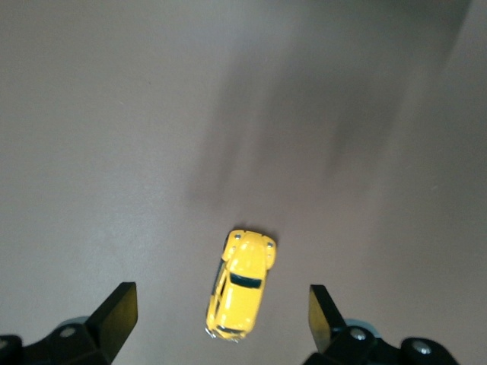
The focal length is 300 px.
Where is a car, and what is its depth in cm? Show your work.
Location: (247, 258)
Edge pixels: (225, 339), (255, 232)
Span in pixels = √((255 - 225)² + (339 - 232)²) = 111 px
Real span ≈ 10.6 cm
Distance = focal length × real span / span in pixels = 300 × 10.6 / 111 = 28.6 cm
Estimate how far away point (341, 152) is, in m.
0.281
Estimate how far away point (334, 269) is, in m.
0.298
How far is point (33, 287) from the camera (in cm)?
27.5
